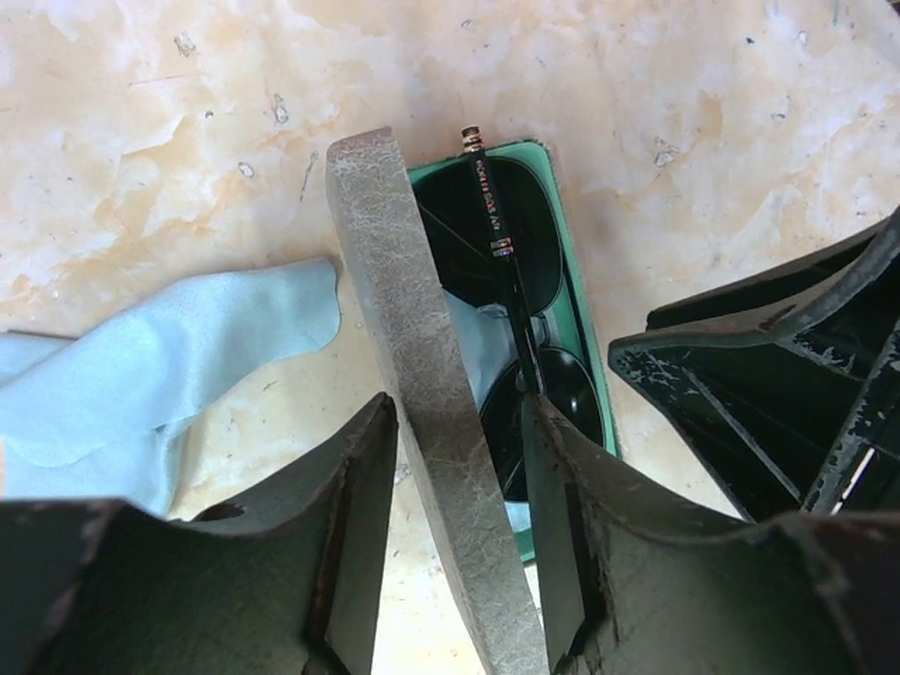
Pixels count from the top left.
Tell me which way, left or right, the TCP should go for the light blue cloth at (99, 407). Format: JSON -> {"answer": "left"}
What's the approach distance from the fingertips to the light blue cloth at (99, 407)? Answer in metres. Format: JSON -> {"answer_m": 0.022}
